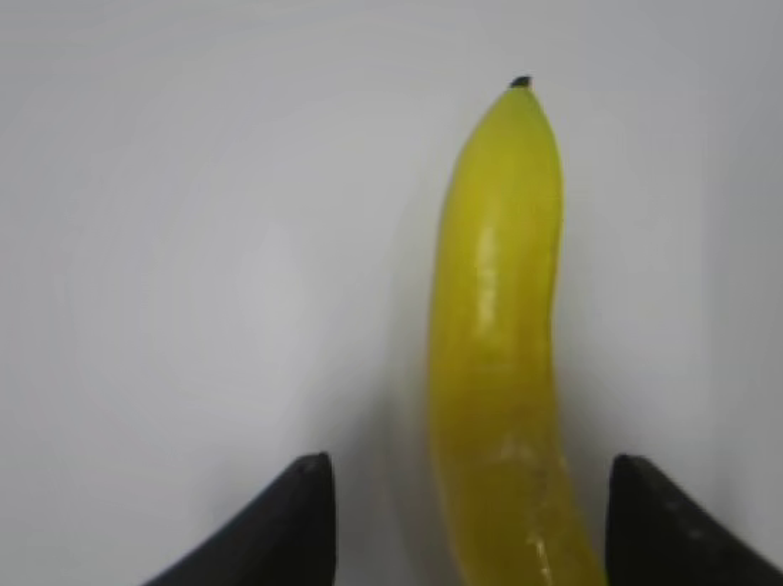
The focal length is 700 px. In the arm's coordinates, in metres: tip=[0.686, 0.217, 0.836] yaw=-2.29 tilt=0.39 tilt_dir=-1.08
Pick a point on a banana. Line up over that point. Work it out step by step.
Banana: pixel (497, 354)
Where the gripper would land: (431, 451)
Offset right in the picture ≈ 0.009 m
Offset up in the picture ≈ 0.028 m
Picture right, in the arm's axes = (cos(yaw), sin(yaw)) = (cos(-2.29), sin(-2.29)) = (-0.659, -0.752)
Picture up, in the arm's axes = (-sin(yaw), cos(yaw)) = (0.752, -0.659)
Move = offset right * picture right + offset up * picture up = 0.009 * (-0.659, -0.752) + 0.028 * (0.752, -0.659) = (0.015, -0.025) m
Goal = tip + move = (0.686, 0.217) + (0.015, -0.025) = (0.701, 0.192) m
Distance to move = sqrt(0.015^2 + (-0.025)^2) = 0.029 m
Lined up already (within 0.02 m)? 0.029 >= 0.02, so no
